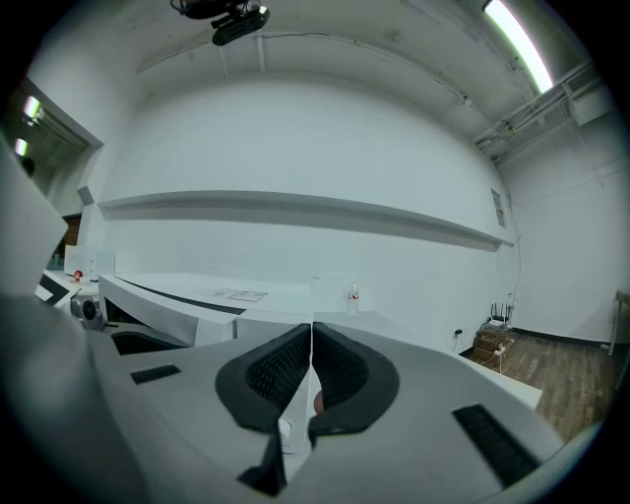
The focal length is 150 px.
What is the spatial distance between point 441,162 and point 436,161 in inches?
3.36

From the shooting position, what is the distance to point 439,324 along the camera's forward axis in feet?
3.46

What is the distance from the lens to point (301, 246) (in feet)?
3.15

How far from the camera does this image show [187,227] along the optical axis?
86.8cm

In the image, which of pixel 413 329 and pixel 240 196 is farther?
pixel 413 329

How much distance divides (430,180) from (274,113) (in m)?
1.39

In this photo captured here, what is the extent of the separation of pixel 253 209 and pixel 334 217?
552mm

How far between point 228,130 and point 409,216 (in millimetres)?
1495

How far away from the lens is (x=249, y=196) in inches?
33.89

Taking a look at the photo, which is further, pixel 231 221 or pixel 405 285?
pixel 405 285

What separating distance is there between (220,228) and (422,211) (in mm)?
1460

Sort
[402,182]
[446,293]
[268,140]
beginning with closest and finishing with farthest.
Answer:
[268,140] < [402,182] < [446,293]

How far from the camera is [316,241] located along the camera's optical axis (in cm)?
97.6

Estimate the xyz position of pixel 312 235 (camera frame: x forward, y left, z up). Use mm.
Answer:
(976, 10, 88)

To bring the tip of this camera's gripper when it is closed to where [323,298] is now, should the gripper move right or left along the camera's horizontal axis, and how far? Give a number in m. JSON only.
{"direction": "right", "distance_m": 0.068}

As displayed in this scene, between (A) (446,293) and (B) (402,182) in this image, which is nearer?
(B) (402,182)

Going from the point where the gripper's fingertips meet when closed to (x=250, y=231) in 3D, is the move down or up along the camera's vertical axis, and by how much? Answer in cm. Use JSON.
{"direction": "up", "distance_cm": 16.6}

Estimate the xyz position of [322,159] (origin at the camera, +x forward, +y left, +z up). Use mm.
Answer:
(887, -54, 583)

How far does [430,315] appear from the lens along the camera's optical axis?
41.24 inches

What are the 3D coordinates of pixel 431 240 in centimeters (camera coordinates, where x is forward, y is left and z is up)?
(111.1, -103.6, 7.3)

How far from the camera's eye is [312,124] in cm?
91.6

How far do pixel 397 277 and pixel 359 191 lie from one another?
68.6cm

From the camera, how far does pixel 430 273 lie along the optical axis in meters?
1.08

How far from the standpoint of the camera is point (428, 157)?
1054 millimetres

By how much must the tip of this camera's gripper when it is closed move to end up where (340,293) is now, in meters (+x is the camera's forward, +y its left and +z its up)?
(0.858, -0.181, -0.248)

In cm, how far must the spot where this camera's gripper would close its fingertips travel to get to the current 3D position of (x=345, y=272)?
90.7

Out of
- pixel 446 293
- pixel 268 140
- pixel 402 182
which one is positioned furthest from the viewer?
pixel 446 293
